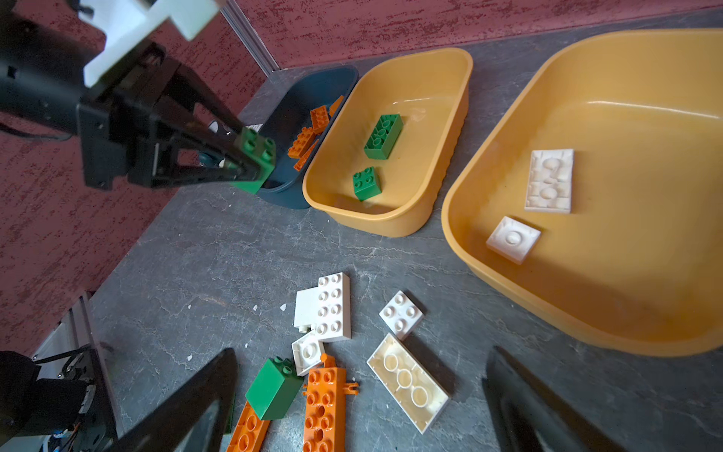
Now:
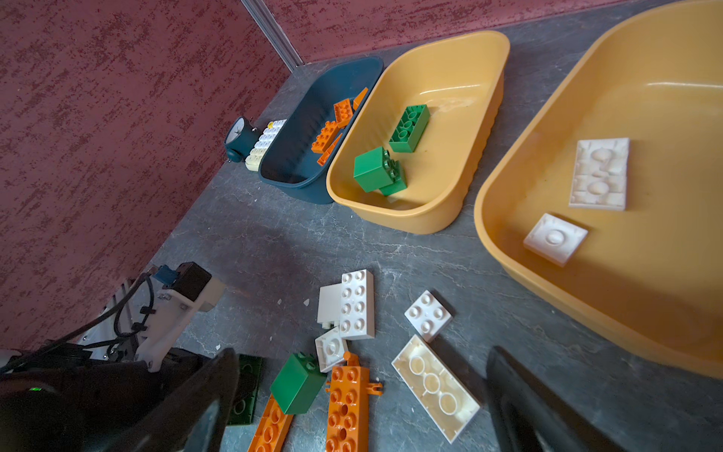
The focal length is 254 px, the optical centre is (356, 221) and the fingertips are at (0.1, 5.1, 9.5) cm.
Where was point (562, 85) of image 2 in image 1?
[517, 100]
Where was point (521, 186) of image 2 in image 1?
[484, 191]
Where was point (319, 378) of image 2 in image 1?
[295, 381]
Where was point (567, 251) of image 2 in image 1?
[523, 250]
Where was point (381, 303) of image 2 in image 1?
[356, 304]
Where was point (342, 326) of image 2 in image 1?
[319, 329]
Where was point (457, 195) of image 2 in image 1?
[427, 199]
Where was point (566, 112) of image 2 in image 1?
[521, 124]
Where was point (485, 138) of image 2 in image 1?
[452, 147]
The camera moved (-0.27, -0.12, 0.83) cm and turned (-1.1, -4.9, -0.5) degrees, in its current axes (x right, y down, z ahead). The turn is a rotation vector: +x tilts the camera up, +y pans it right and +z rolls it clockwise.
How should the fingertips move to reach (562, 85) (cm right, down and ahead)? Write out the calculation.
Same point in image 1: (517, 100)
Lens distortion: small, but non-square pixels can throw off triangulation
Depth ≈ 21.4 cm
Right of the camera ≈ 17.4 cm
Down from the camera ≈ -10.7 cm
Offset = (right, down, depth) - fingertips = (17.4, -10.7, 21.4) - (0.1, 5.1, 9.5) = (17.3, -15.8, 11.9) cm
Between the fingers? no
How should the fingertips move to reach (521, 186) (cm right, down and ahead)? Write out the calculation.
Same point in image 1: (484, 191)
Lens distortion: small
Corrected for the turn = (484, 191) rotated by (1.1, 4.9, 0.5) degrees = (513, 186)
Parallax in x = 513 - 521 = -8 px, too small to triangulate
Depth ≈ 23.4 cm
Right of the camera ≈ 15.3 cm
Down from the camera ≈ -3.0 cm
Offset = (right, down, depth) - fingertips = (15.3, -3.0, 23.4) - (0.1, 5.1, 9.5) = (15.2, -8.1, 13.9) cm
Between the fingers? no
